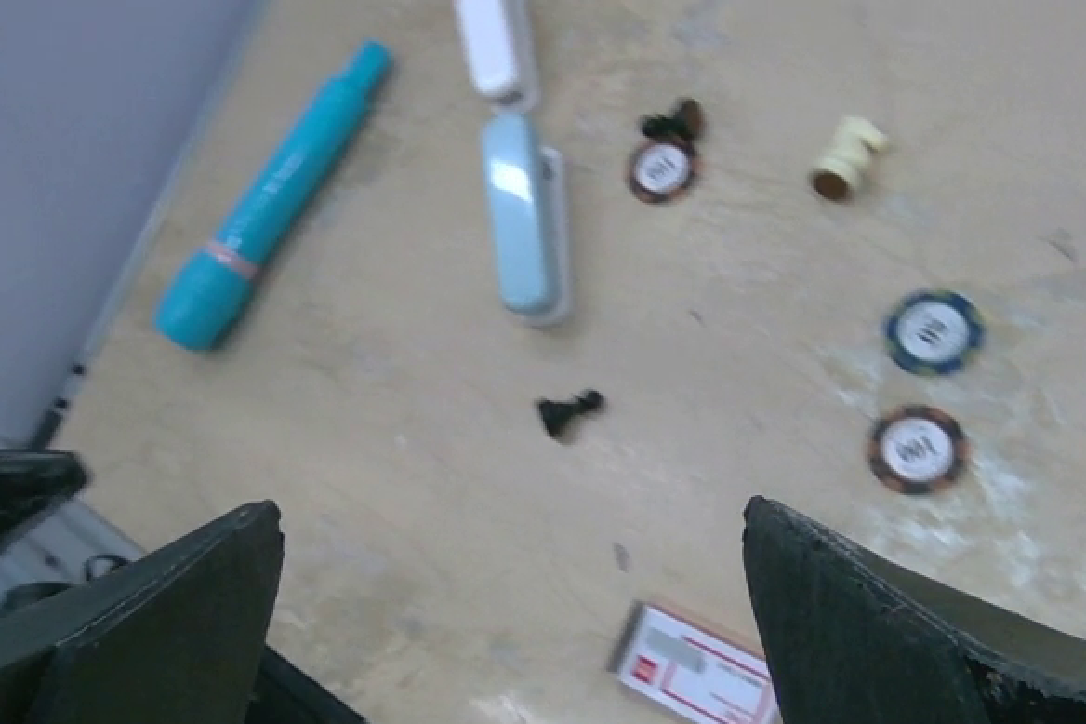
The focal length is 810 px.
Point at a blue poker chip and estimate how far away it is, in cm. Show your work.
Location: (934, 321)
Edges: (935, 291), (935, 375)
Span in the image = 375 - 291 = 84 px
Real span ≈ 3.8 cm
Depth = focal length · real span / span in the image = 810 · 3.8 / 84 = 36.6 cm
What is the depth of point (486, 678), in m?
0.41
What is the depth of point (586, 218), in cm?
44.7
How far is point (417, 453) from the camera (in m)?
0.46
